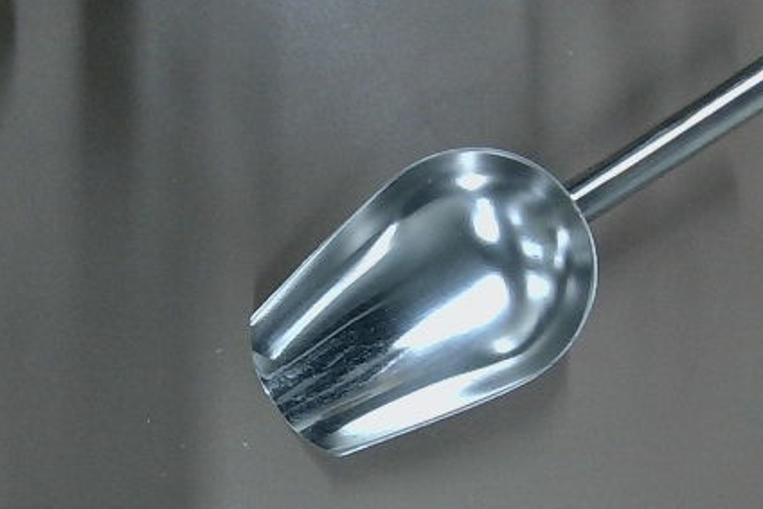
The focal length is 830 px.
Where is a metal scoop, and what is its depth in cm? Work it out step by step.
Location: (432, 299)
Edge pixels: (462, 148), (589, 307)
Span in the image = √((589 - 462)² + (307 - 148)²) = 203 px
True span ≈ 8.1 cm
Depth = focal length · true span / span in the image = 830 · 8.1 / 203 = 33.1 cm
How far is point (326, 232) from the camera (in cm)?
36.6
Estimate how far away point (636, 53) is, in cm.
36.8
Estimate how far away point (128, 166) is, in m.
0.36
